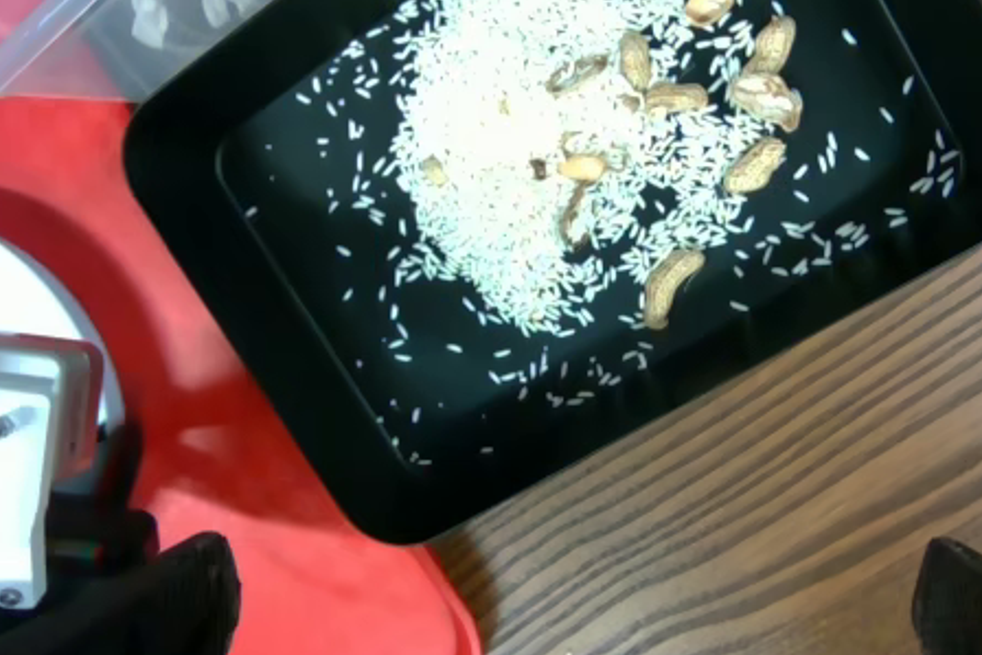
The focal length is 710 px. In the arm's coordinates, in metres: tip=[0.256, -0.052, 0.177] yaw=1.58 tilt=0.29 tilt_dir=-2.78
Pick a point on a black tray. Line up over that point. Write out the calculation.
Black tray: pixel (489, 441)
Where the gripper would land: (624, 324)
Offset right in the picture ≈ -0.054 m
Offset up in the picture ≈ -0.051 m
Picture right, in the arm's axes = (cos(yaw), sin(yaw)) = (cos(1.58), sin(1.58)) = (-0.009, 1.000)
Picture up, in the arm's axes = (-sin(yaw), cos(yaw)) = (-1.000, -0.009)
Move = offset right · picture right + offset up · picture up = -0.054 · (-0.009, 1.000) + (-0.051) · (-1.000, -0.009) = (0.051, -0.054) m
Target = tip + move = (0.256, -0.052) + (0.051, -0.054) = (0.307, -0.106) m
Length of the move = √(0.051² + (-0.054)²) = 0.074 m
Lined up before the move (within 0.02 m)? 0.074 ≥ 0.02, so no
